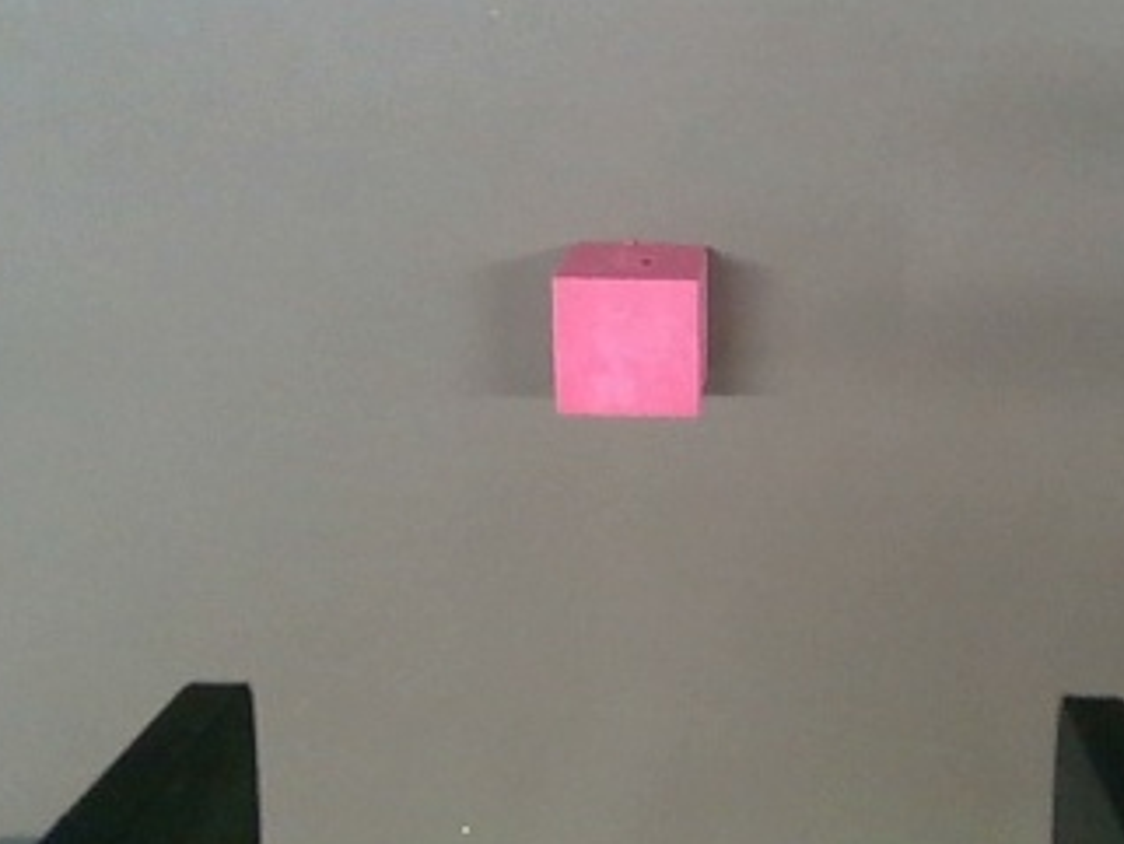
Q1. Estimate the camera's range to the pinkish-red matte cube. (Unit: centimeters)
A1. 55.0 centimetres

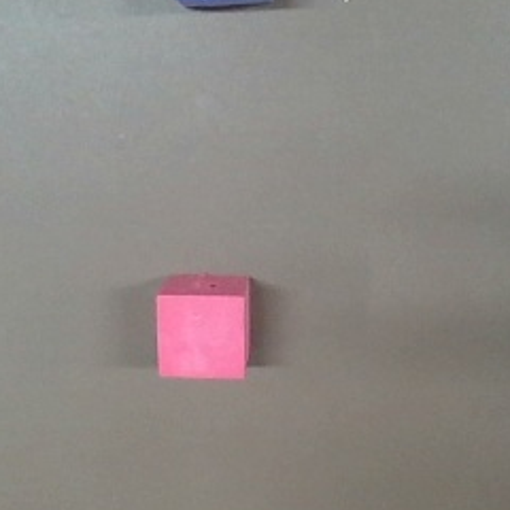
Q2. Estimate the camera's range to the pinkish-red matte cube. (Unit: centimeters)
A2. 55.6 centimetres

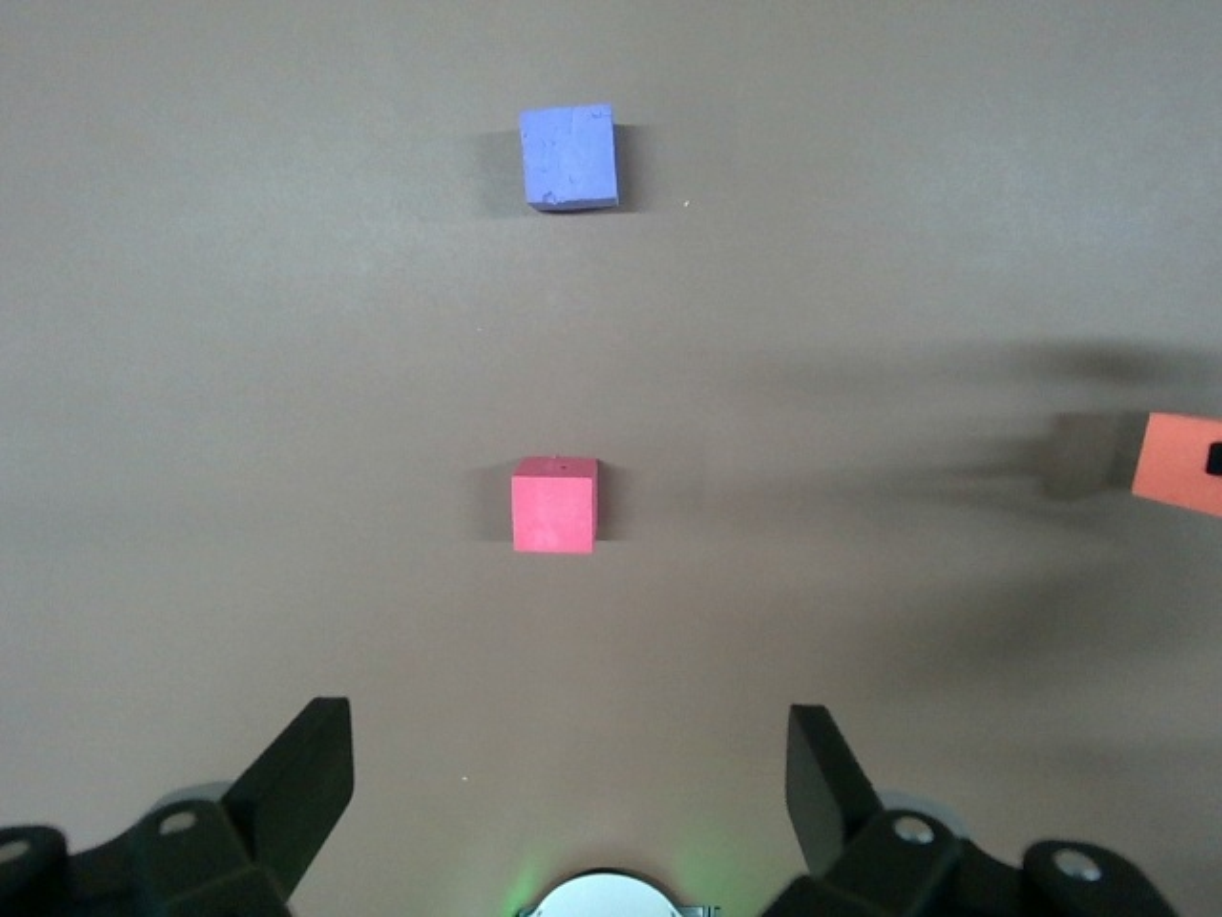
Q3. Estimate the camera's range to the pinkish-red matte cube at (554, 486). (Unit: centimeters)
A3. 54.3 centimetres

